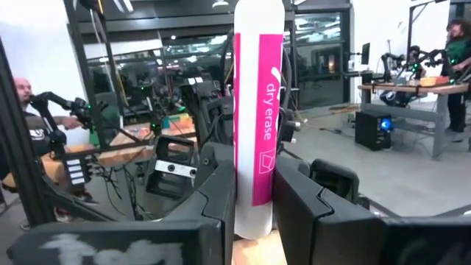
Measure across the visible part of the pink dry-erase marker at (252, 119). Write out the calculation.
True size ≈ 1.5 cm
Opposite edges: (233, 119), (277, 120)
Apparent size = sqrt((277 - 233)^2 + (120 - 119)^2) = 44 px
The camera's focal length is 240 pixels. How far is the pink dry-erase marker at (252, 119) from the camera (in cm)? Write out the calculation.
Depth = focal length * true size / apparent size = 240 * 1.5 / 44 = 8.2 cm
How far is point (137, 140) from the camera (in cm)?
166.7
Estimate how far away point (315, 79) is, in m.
5.229
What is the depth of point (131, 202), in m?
1.580
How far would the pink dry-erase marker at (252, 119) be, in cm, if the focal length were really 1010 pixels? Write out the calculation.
Depth = focal length * true size / apparent size = 1010 * 1.5 / 44 = 34.4 cm
